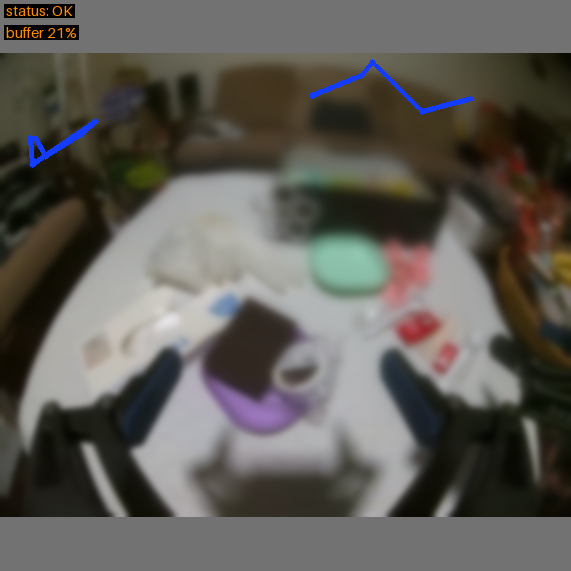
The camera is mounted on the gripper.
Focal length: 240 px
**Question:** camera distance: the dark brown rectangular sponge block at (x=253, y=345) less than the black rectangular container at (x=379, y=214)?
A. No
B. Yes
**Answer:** B

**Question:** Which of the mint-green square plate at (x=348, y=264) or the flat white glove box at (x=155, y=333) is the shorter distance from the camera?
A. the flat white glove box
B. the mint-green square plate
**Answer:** A

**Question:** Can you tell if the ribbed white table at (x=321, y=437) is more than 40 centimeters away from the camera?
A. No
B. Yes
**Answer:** A

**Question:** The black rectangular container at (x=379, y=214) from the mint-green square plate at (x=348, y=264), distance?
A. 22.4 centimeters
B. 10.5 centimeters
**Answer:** B

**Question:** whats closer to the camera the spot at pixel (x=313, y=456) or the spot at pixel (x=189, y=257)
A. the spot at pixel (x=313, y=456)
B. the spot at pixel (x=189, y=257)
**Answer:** A

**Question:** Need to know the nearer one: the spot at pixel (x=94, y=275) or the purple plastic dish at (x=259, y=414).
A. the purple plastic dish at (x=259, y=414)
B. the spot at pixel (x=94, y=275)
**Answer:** A

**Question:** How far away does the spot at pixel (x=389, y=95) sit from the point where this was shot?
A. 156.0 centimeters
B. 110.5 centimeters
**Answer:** B

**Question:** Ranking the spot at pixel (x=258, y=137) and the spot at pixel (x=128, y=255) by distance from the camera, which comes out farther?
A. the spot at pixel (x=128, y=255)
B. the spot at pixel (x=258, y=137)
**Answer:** B

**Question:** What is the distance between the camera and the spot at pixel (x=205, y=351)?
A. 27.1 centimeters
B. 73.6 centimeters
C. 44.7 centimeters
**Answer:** A

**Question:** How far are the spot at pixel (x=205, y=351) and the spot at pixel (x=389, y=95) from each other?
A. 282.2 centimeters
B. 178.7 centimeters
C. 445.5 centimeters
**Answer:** B

